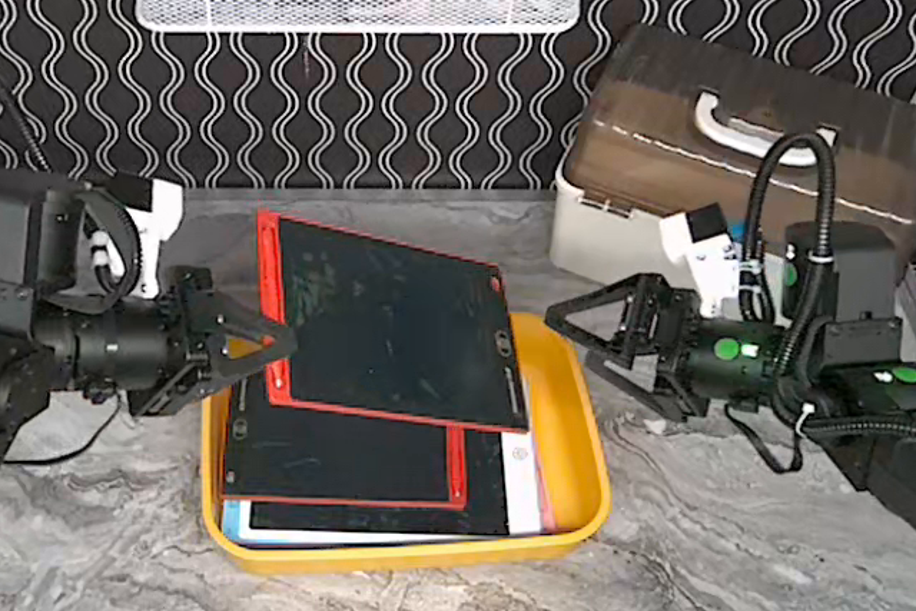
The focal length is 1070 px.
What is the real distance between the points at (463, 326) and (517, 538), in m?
0.23
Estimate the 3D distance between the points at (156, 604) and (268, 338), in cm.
33.7
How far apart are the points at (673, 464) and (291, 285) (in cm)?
48.8
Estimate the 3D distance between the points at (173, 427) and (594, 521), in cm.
40.1
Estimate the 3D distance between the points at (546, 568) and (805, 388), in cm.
35.6
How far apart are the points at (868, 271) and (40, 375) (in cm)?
49.1
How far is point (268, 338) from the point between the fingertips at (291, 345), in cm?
1.6
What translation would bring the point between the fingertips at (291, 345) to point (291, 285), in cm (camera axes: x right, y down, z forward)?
-0.1, -4.0, 2.7
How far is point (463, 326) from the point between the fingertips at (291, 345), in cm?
16.3
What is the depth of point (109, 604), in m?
0.93
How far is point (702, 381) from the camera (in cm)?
73.2
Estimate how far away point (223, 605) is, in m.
0.93
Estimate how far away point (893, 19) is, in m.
1.09
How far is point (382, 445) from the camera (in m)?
0.98
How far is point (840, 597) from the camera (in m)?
0.93
